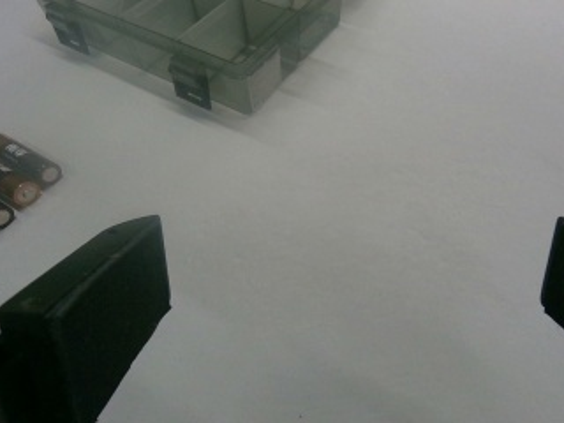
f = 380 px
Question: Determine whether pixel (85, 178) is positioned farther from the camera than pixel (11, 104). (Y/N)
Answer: N.

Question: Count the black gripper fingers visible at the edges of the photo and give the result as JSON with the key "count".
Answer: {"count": 2}

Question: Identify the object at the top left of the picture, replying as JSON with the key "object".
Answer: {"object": "clear plastic compartment box"}

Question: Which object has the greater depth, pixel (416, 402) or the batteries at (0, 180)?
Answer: Checking pixel (416, 402) against the batteries at (0, 180), the farther from the camera turns out to be the batteries at (0, 180).

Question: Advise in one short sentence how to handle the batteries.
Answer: Grip one battery gently around its sides and avoid bridging its terminals with metal.

